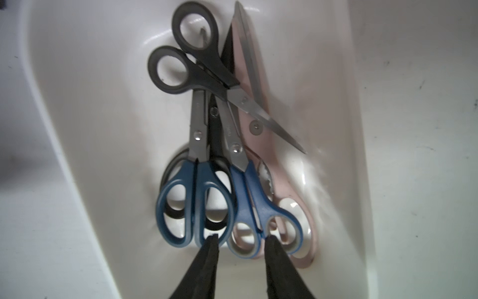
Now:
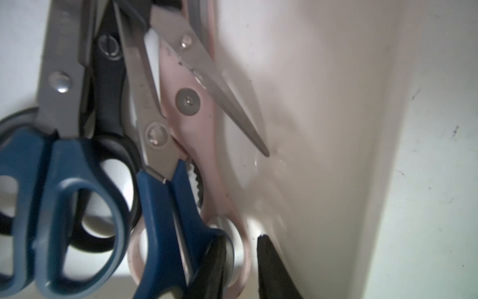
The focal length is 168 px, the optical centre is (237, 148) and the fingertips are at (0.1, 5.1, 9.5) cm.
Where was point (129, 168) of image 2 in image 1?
[227, 174]
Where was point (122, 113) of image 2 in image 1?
[222, 144]
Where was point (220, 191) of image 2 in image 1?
[283, 180]
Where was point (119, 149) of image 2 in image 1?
[222, 164]
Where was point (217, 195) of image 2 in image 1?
[282, 183]
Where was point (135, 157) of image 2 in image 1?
[229, 166]
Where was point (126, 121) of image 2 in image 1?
[224, 148]
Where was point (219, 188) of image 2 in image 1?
[282, 178]
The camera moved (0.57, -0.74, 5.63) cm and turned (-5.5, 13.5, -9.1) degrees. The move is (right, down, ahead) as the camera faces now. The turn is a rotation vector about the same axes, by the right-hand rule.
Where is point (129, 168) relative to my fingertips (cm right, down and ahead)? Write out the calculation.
Same point in image 1: (227, 174)
Lens distortion: small
Corrected for the turn = (227, 174) rotated by (5.5, -13.5, 9.1) degrees = (183, 153)
Parallax in x = 183 - 129 = 54 px
Pixels from centre = 183 - 237 = -54 px
Depth = (focal length × move right - pixels from centre × move ahead) / parallax = (168 × 0.57 - (-54) × 5.63) / 54 = (95.76 - (-304.02)) / 54 = 399.78 / 54 = 7.4 cm
Right of the camera = (x - centre x) × depth / focal length = (129 - 237) × 7.4 / 168 = -4.8 cm
Down from the camera = (y - centre y) × depth / focal length = (168 - 148) × 7.4 / 168 = 0.9 cm
Offset = (right, down, depth) - fingertips = (-4.8, 0.9, 7.4) - (0.1, 5.1, 9.5) = (-4.9, -4.2, -2.1) cm
Between the fingers? no
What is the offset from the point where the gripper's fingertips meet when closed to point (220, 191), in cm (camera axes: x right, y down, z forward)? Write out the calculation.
Same point in image 1: (283, 180)
Lens distortion: small, but non-square pixels can throw off triangulation
Estimated depth ≈ 8.8 cm
Right of the camera ≈ -0.9 cm
Down from the camera ≈ 2.1 cm
Offset = (right, down, depth) - fingertips = (-0.9, 2.1, 8.8) - (0.1, 5.1, 9.5) = (-1.0, -3.0, -0.7) cm
Between the fingers? no
